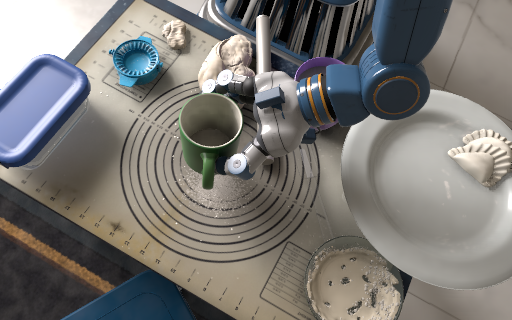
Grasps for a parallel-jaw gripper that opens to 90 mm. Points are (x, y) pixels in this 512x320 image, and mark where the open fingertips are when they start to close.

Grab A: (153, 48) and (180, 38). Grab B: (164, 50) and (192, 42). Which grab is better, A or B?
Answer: B

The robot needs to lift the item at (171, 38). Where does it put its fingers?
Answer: [[155, 37], [192, 35]]

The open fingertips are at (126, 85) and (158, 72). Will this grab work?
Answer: No

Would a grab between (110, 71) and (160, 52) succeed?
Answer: Yes

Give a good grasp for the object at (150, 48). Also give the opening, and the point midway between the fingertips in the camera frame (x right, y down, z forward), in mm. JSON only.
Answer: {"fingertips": [[110, 72], [165, 61]], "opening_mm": 90, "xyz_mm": [-195, -154, 676]}

